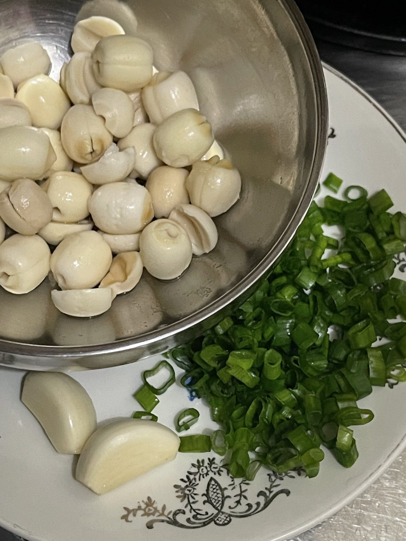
Question: Give me the range from the camera to the peeled garlic clove at pixel 124,453. Answer in centimetres.
Answer: 22.9

Question: Give me the range from the camera to the surface at 0,408. Answer in centimetres.
Answer: 24.1

Question: Give me the range from the camera to the surface at 121,41. Answer in centimetres.
Answer: 24.4

Question: Give me the range from the camera to the surface at 125,313. Answer in centimetres.
Answer: 23.6

Question: Give me the range from the camera to the surface at 196,13. Answer in centimetres.
Answer: 25.6

